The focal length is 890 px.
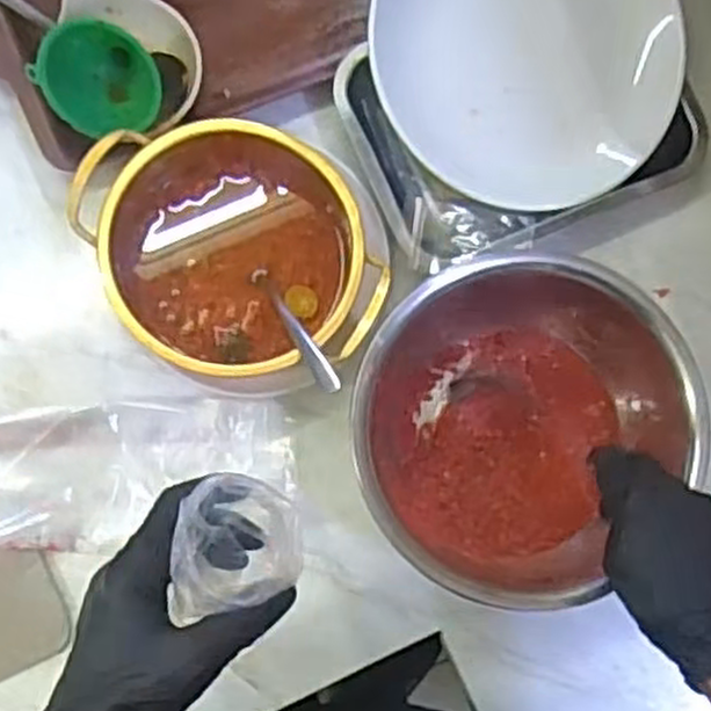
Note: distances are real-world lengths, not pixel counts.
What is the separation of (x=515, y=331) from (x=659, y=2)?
261 mm

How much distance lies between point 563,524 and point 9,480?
404mm

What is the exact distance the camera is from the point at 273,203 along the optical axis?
683 millimetres

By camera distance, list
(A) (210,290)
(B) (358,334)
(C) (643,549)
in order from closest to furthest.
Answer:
(C) (643,549)
(B) (358,334)
(A) (210,290)

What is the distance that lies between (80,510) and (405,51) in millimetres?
412

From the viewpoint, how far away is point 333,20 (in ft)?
2.387

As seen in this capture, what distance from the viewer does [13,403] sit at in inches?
26.29

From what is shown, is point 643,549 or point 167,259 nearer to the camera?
point 643,549

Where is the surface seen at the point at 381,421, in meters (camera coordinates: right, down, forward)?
(0.020, 0.051, 0.673)

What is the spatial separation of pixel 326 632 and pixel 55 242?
0.355 m

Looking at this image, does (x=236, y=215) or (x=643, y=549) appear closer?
(x=643, y=549)

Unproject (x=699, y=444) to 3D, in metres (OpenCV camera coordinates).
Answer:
(0.233, 0.061, 0.590)

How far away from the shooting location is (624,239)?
2.332 ft

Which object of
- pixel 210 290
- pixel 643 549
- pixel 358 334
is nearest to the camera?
pixel 643 549

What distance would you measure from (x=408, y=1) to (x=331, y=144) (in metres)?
0.117

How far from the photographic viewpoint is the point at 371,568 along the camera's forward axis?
655 mm

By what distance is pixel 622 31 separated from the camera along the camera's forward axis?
0.675 m

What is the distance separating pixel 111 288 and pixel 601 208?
1.235 feet

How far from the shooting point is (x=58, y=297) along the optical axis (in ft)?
2.241

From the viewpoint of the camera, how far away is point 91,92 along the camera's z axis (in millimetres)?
656

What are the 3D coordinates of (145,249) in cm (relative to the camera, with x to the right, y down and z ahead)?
(-15.0, -7.4, 65.8)

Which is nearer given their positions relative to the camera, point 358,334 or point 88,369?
point 358,334

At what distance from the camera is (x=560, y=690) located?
655 millimetres
